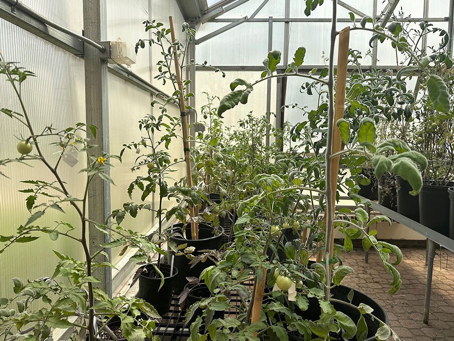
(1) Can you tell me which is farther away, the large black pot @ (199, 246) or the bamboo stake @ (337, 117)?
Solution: the large black pot
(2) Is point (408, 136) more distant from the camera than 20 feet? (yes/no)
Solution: no
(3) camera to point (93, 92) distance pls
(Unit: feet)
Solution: 7.1 feet
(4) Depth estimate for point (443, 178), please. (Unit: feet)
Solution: 9.0 feet
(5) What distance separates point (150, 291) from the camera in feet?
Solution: 6.7 feet
